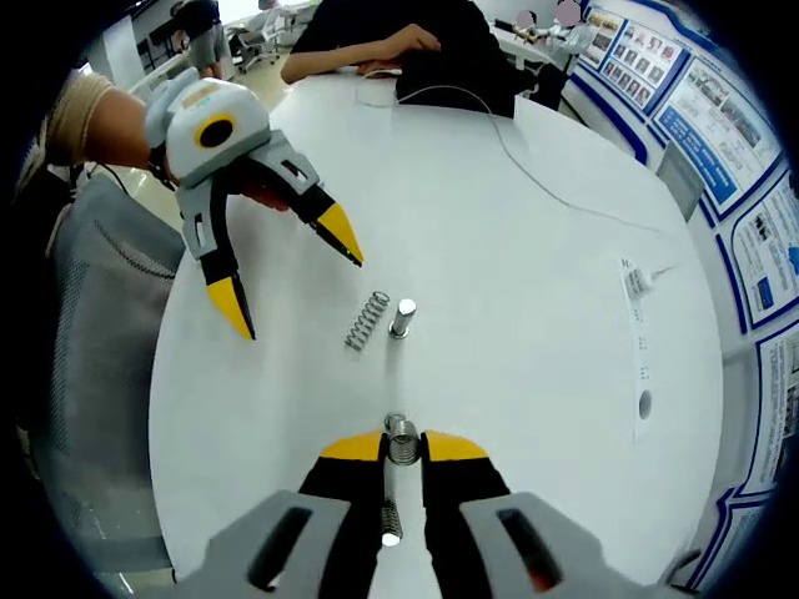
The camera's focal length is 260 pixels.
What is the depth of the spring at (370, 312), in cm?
22.7
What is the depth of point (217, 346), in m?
0.197
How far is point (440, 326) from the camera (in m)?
0.229
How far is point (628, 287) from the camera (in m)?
0.273
